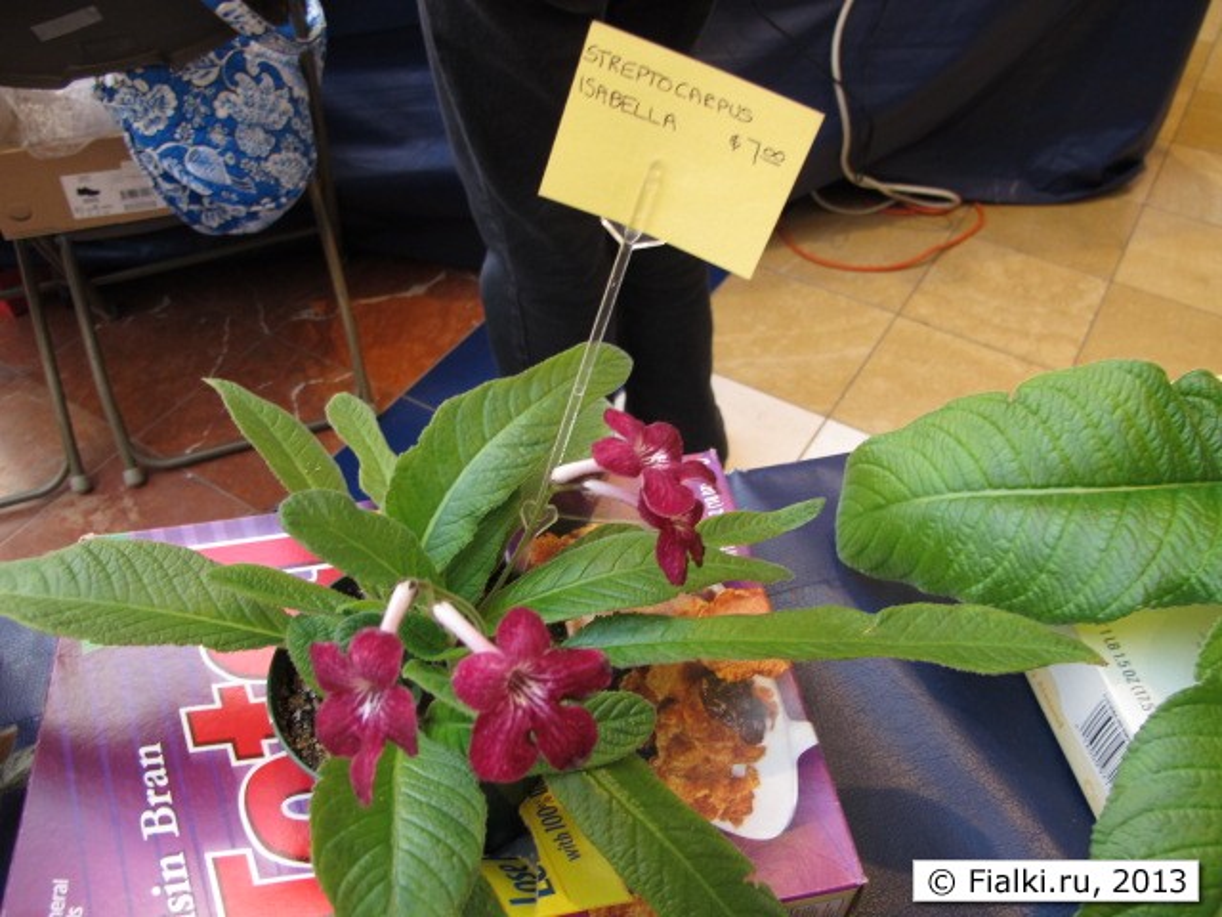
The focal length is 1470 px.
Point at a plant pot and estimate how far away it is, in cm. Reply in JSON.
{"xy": [314, 755], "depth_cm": 41.5}
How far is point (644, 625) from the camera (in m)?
0.415
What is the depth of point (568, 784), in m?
0.393
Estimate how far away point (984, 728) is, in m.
0.487
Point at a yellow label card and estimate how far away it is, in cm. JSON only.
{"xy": [676, 149], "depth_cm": 37.2}
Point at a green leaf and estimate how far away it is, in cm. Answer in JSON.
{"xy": [841, 639], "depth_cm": 39.5}
